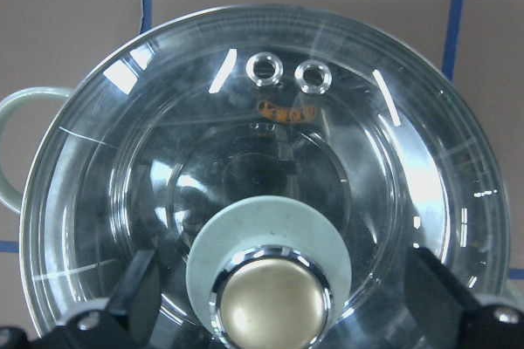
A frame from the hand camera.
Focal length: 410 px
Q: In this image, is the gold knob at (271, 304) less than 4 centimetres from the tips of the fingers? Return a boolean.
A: true
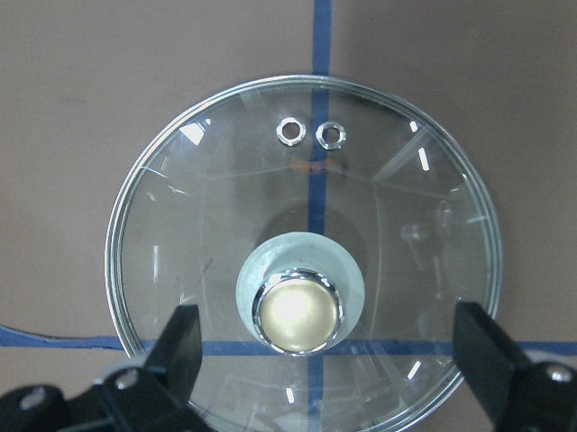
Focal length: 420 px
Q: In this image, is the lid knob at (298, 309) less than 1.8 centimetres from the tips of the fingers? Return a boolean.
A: false
